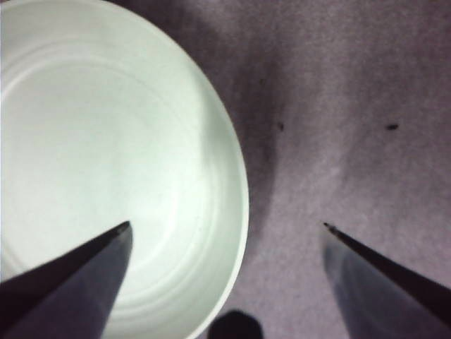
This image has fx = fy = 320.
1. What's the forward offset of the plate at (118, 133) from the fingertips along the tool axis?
About 6.5 centimetres along the axis.
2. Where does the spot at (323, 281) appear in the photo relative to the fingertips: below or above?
The spot at (323, 281) appears below the fingertips in the photo.
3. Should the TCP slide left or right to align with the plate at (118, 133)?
Left, that's it.
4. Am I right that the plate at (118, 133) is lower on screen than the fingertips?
No.
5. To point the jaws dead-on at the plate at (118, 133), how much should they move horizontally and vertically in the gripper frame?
You'd move 6.6 centimetres to the left and 2.4 centimetres up.
